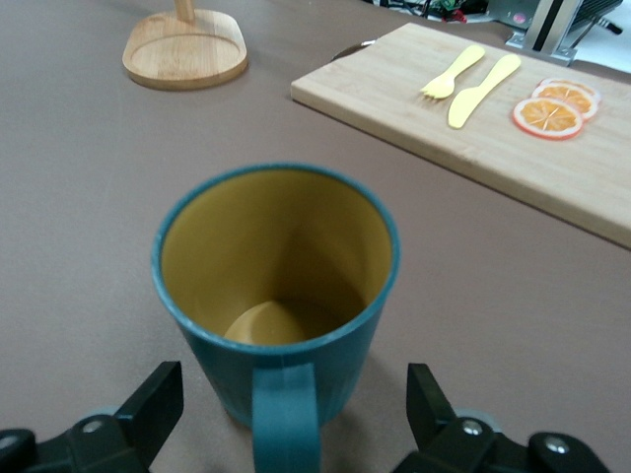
**Relative to the board near [582, 178], is the cup near [280, 246] on the left or the right in the image?**
left

**The cup near [280, 246] doesn't move, so does the board near [582, 178] have to travel farther from the camera or closer to the camera to get to it?**
closer

